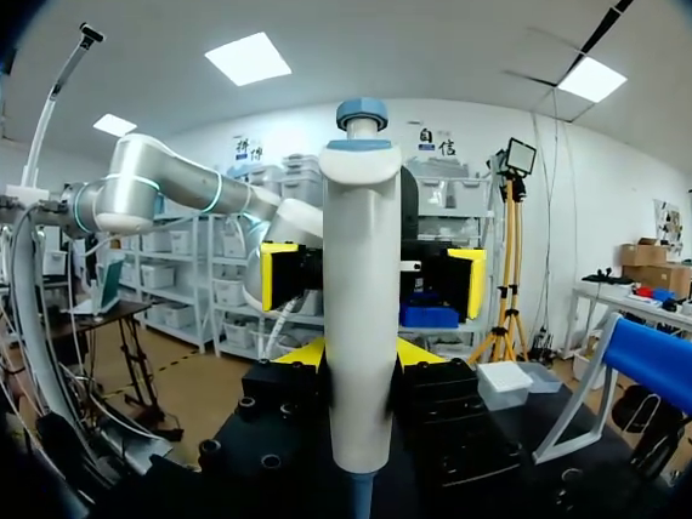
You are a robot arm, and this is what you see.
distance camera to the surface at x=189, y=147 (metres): 2.73
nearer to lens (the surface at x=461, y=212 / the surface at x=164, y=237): surface at x=461, y=212
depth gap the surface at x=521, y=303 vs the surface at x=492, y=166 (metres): 0.51
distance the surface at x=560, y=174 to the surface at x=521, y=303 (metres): 1.47
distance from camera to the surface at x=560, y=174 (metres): 1.90
